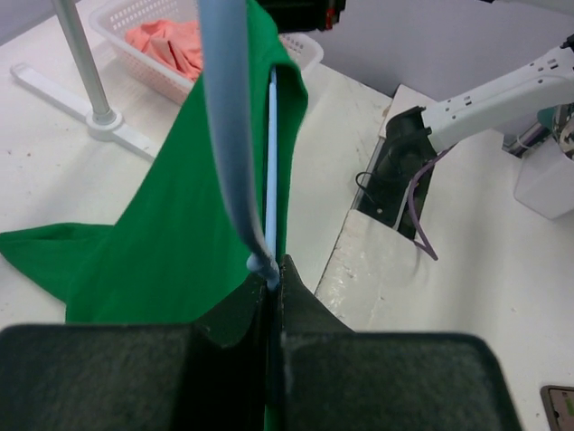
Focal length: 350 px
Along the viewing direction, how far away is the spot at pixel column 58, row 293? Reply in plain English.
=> From the look of it, the spot at pixel column 58, row 293 is 449 mm from the camera.
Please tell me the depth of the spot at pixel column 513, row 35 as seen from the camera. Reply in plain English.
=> The range from the camera to the spot at pixel column 513, row 35 is 664 mm.
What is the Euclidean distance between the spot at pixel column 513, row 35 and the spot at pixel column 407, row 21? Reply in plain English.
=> Taking depth into account, the spot at pixel column 513, row 35 and the spot at pixel column 407, row 21 are 204 mm apart.
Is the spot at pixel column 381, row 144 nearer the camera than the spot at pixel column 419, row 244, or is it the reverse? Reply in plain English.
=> The nearer to the camera, of the spot at pixel column 381, row 144 and the spot at pixel column 419, row 244, is the spot at pixel column 419, row 244.
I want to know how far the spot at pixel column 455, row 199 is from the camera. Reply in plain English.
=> The spot at pixel column 455, row 199 sits 690 mm from the camera.
